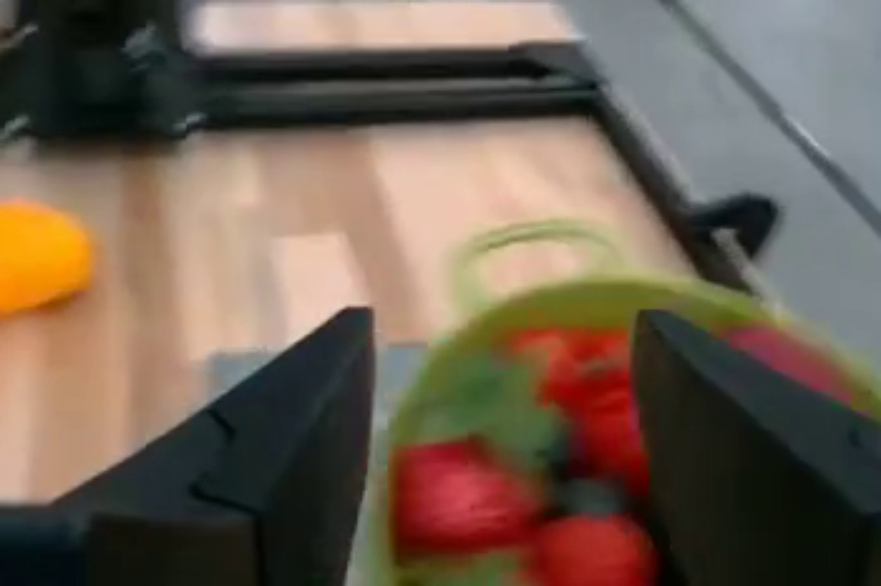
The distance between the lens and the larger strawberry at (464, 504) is 16.8 centimeters.
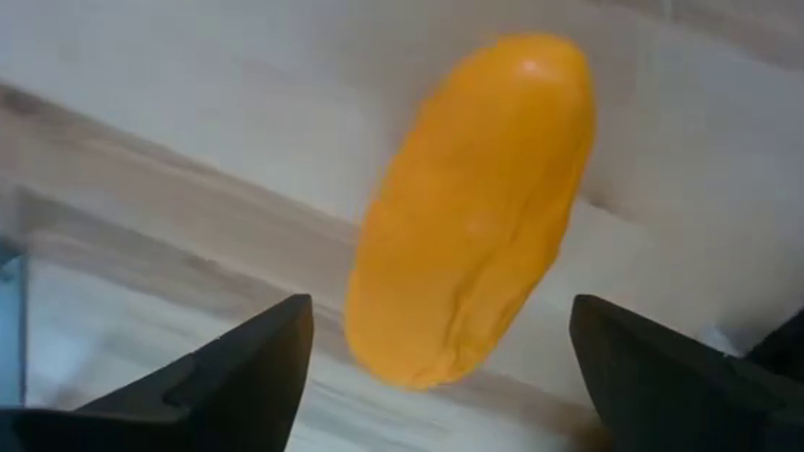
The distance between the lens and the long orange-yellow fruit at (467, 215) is 10.6 centimeters.
